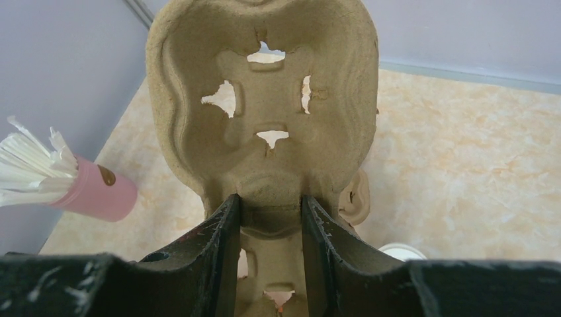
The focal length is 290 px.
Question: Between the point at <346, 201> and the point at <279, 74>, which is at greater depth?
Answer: The point at <346, 201>

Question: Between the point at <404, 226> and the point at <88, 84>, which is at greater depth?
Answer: The point at <88, 84>

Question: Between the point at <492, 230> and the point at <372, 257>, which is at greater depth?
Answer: The point at <492, 230>

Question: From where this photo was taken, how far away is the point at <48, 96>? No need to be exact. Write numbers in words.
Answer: Sixty-six centimetres

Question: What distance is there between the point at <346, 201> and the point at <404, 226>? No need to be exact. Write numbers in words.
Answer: Eleven centimetres

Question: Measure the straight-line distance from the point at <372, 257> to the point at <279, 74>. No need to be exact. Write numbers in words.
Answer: Twelve centimetres

